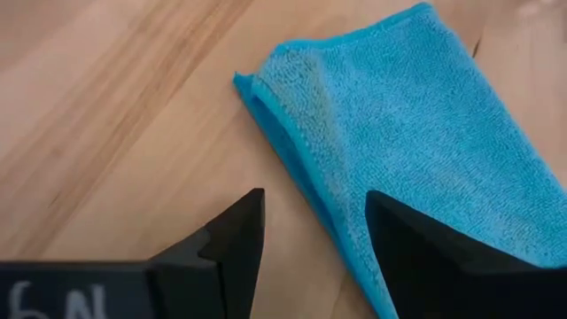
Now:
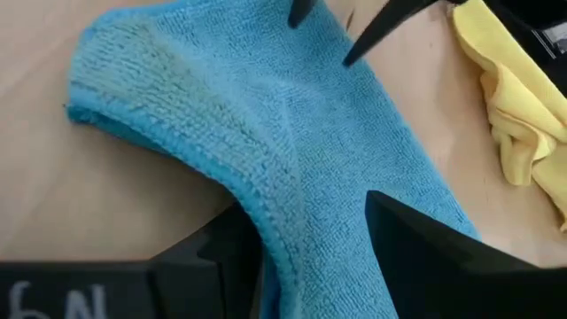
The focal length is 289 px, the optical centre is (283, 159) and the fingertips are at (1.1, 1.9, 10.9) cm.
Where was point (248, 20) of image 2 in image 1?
[388, 54]
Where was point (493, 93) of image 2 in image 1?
out of view
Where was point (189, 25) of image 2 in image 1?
[341, 57]
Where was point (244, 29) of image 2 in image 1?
[384, 61]
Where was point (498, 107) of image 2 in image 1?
out of view
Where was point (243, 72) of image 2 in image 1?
[379, 97]
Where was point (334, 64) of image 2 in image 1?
[465, 94]
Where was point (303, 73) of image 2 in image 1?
[434, 101]
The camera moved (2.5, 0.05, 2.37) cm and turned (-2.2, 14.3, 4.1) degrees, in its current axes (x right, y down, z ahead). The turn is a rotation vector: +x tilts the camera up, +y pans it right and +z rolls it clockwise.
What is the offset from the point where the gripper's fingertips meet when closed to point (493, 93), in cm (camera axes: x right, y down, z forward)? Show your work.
Same point in image 1: out of view, so can't triangulate
Estimated depth: about 26.1 cm
Right of the camera: about 19.3 cm
Down from the camera: about -6.1 cm
Offset = (right, down, depth) - fingertips = (19.3, -6.1, 26.1) - (1.1, 1.9, 10.9) = (18.2, -8.0, 15.2) cm
Would the fingertips close on that exact spot? no
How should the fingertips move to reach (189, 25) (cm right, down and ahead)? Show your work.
Same point in image 1: (341, 57)
Lens distortion: small
Corrected for the turn = (341, 57) rotated by (2.2, -14.3, -4.1) degrees = (261, 45)
Parallax in x = 261 - 189 = 72 px
Pixels from centre = 261 - 283 = -22 px
Depth = (focal length * move right - pixels from centre * move ahead) / parallax = (289 * 2.5 - (-22) * 2.37) / 72 = (722.5 - (-52.14)) / 72 = 774.64 / 72 = 10.8 cm
Right of the camera = (x - centre x) * depth / focal length = (189 - 283) * 10.8 / 289 = -3.5 cm
Down from the camera = (y - centre y) * depth / focal length = (25 - 159) * 10.8 / 289 = -5.0 cm
Offset = (right, down, depth) - fingertips = (-3.5, -5.0, 10.8) - (1.1, 1.9, 10.9) = (-4.6, -6.9, -0.1) cm
Would the fingertips close on that exact spot? no
